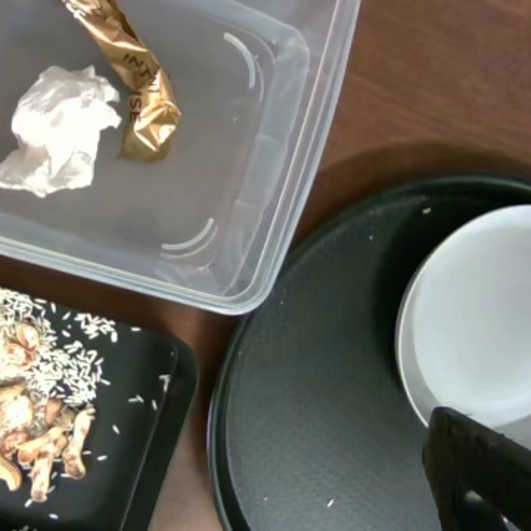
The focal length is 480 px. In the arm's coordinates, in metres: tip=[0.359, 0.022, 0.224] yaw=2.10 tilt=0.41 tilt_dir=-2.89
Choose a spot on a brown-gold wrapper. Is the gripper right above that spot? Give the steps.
Brown-gold wrapper: at (154, 109)
Going straight down, the gripper lands at: (153, 294)
Gap right in the picture: about -0.001 m
Gap up in the picture: about 0.115 m
Picture right, in the arm's axes = (cos(yaw), sin(yaw)) = (cos(2.10), sin(2.10)) = (-0.505, 0.863)
Picture up, in the arm's axes = (-sin(yaw), cos(yaw)) = (-0.863, -0.505)
Move = gap right * picture right + gap up * picture up = -0.001 * (-0.505, 0.863) + 0.115 * (-0.863, -0.505) = (-0.099, -0.059) m
New position = tip + move = (0.359, 0.022) + (-0.099, -0.059) = (0.260, -0.037) m
Distance to move = sqrt((-0.099)^2 + (-0.059)^2) = 0.115 m
Lined up (within 0.02 m)? 0.115 >= 0.02, so no
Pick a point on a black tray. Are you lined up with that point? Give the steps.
Black tray: at (314, 425)
Going straight down, the gripper lands at: (153, 294)
Gap right in the picture: about 0.118 m
Gap up in the picture: about -0.098 m
Picture right, in the arm's axes = (cos(yaw), sin(yaw)) = (cos(2.10), sin(2.10)) = (-0.505, 0.863)
Picture up, in the arm's axes = (-sin(yaw), cos(yaw)) = (-0.863, -0.505)
Move = gap right * picture right + gap up * picture up = 0.118 * (-0.505, 0.863) + (-0.098) * (-0.863, -0.505) = (0.025, 0.151) m
New position = tip + move = (0.359, 0.022) + (0.025, 0.151) = (0.384, 0.173) m
Distance to move = sqrt(0.025^2 + 0.151^2) = 0.153 m
Lined up (within 0.02 m)? 0.153 >= 0.02, so no
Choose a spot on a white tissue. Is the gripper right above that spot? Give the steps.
White tissue: at (62, 117)
Going straight down, the gripper lands at: (153, 294)
Gap right in the picture: about -0.051 m
Gap up in the picture: about 0.104 m
Picture right, in the arm's axes = (cos(yaw), sin(yaw)) = (cos(2.10), sin(2.10)) = (-0.505, 0.863)
Picture up, in the arm's axes = (-sin(yaw), cos(yaw)) = (-0.863, -0.505)
Move = gap right * picture right + gap up * picture up = -0.051 * (-0.505, 0.863) + 0.104 * (-0.863, -0.505) = (-0.064, -0.097) m
New position = tip + move = (0.359, 0.022) + (-0.064, -0.097) = (0.295, -0.075) m
Distance to move = sqrt((-0.064)^2 + (-0.097)^2) = 0.116 m
Lined up (within 0.02 m)? 0.116 >= 0.02, so no
